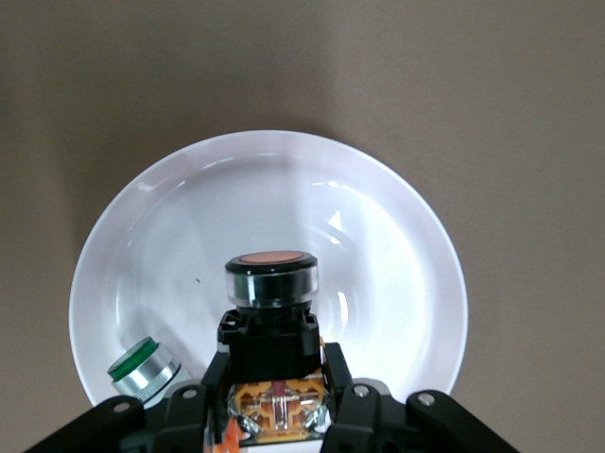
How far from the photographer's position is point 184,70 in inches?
6.50

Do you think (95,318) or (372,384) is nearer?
(372,384)

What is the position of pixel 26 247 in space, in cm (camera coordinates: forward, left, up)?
(17.5, 13.5, -1.0)

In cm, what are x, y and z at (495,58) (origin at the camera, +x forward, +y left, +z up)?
(17.0, -9.0, 8.0)

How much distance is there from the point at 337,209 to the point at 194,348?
0.330 feet

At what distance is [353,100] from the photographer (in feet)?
0.56

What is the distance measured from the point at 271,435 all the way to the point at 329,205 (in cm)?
9.8

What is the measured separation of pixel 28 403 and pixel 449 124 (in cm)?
25.6

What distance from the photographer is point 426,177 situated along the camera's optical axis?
0.585 ft

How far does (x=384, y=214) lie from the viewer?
17.3cm

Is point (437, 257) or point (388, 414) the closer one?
point (388, 414)

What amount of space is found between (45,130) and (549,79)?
237 millimetres

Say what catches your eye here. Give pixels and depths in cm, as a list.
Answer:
- orange switch [271, 321]: 13.1 cm

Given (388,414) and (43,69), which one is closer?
(388,414)

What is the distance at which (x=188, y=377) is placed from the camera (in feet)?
0.58

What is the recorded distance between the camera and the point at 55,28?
0.16 m

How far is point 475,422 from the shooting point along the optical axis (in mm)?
98

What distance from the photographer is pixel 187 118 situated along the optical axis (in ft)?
0.55
